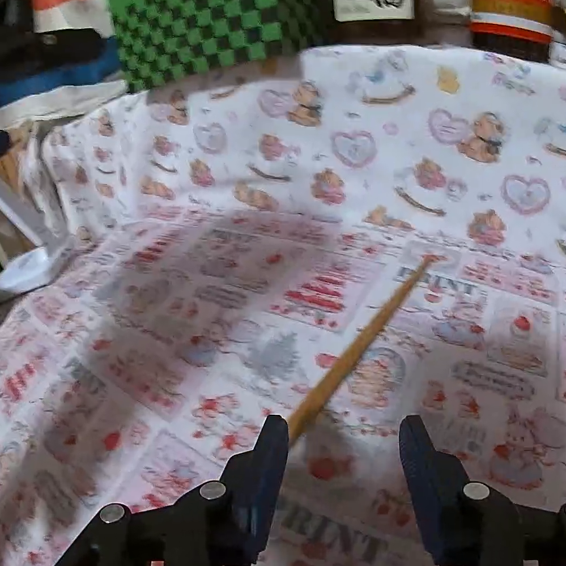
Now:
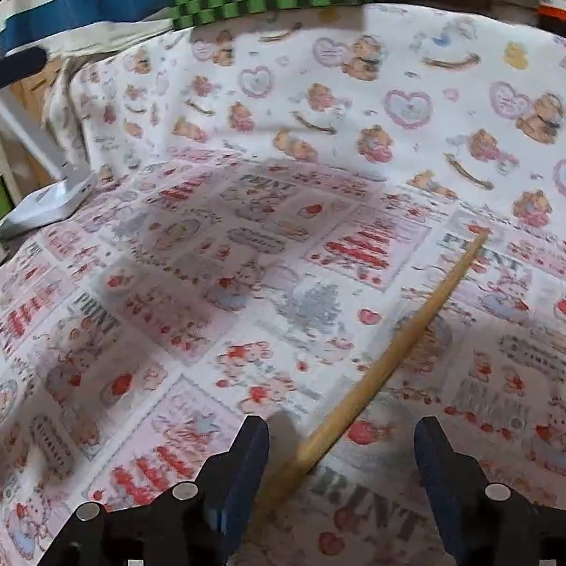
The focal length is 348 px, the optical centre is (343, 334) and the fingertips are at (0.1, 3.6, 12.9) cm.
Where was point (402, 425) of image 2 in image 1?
[360, 458]
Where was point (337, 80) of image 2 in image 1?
[284, 129]
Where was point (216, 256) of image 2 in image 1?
[185, 315]
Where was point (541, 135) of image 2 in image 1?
[483, 154]
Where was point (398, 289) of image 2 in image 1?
[353, 330]
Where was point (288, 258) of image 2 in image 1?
[251, 311]
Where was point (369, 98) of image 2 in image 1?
[316, 143]
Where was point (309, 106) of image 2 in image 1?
[262, 157]
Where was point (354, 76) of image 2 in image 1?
[300, 123]
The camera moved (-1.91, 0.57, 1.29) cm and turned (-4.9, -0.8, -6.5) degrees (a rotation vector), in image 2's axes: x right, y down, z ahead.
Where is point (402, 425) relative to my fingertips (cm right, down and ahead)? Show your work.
In image 1: (360, 458)
Lens distortion: small
With the camera's turn undone = (360, 458) rotated by (4.9, 0.8, 6.5) degrees = (352, 427)
Disparity in x = 352 - 402 = -50 px
Pixels from centre = 352 - 343 = 9 px
Depth = (focal length × move right - pixels from centre × move ahead) / disparity = (348 × (-1.91) - 9 × 1.29) / (-50) = (-664.68 - 11.61) / (-50) = -676.29 / (-50) = 13.5 cm
Right of the camera = (x - centre x) × depth / focal length = (402 - 343) × 13.5 / 348 = 2.3 cm
Down from the camera = (y - centre y) × depth / focal length = (425 - 334) × 13.5 / 348 = 3.5 cm
From the fingertips = (right, down, depth) - fingertips = (2.3, 3.5, 13.5) - (0.1, 3.6, 12.9) = (2.2, -0.1, 0.6) cm
Is that point where the fingertips would close? maybe
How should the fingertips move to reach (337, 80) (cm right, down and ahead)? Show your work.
In image 1: (284, 129)
Lens distortion: too large to triangulate
Depth ≈ 21.5 cm
Right of the camera ≈ -0.4 cm
Down from the camera ≈ -19.5 cm
From the fingertips = (right, down, depth) - fingertips = (-0.4, -19.5, 21.5) - (0.1, 3.6, 12.9) = (-0.5, -23.1, 8.6) cm
Is that point where the fingertips would close? no
